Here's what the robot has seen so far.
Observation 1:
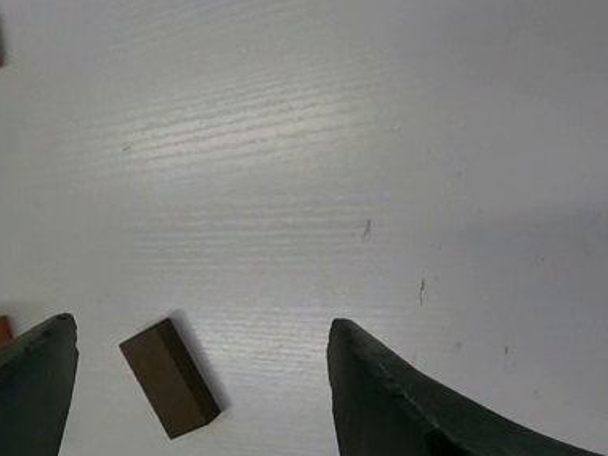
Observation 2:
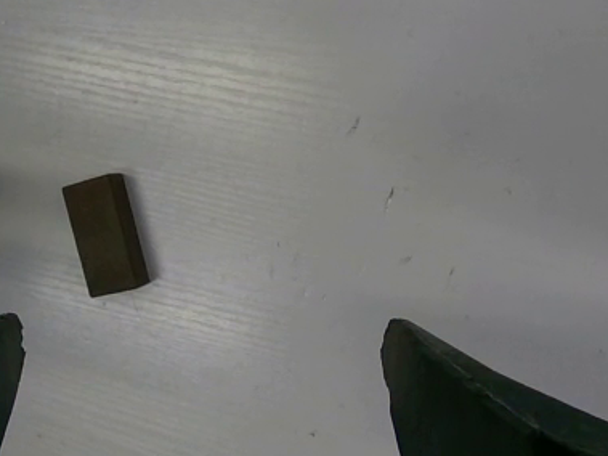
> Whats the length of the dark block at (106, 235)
approximately 6.0 cm
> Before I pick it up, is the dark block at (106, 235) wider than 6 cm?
no
